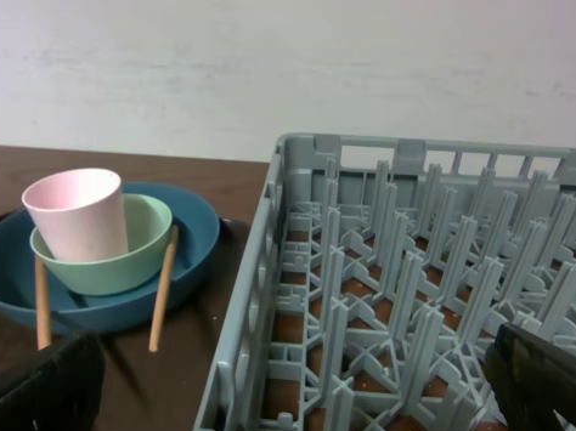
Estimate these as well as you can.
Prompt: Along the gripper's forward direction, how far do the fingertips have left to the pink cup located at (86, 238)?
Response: 0.21m

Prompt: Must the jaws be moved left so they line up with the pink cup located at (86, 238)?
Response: yes

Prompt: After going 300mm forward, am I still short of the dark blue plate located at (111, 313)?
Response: no

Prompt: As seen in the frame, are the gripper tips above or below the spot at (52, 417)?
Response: above

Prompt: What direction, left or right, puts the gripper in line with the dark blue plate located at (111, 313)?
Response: left

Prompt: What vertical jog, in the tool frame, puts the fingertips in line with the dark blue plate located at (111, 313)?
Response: down: 0.11m

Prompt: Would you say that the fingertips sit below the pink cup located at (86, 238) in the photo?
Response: yes

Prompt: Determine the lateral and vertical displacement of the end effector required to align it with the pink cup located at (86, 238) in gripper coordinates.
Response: left: 0.16m, then down: 0.08m

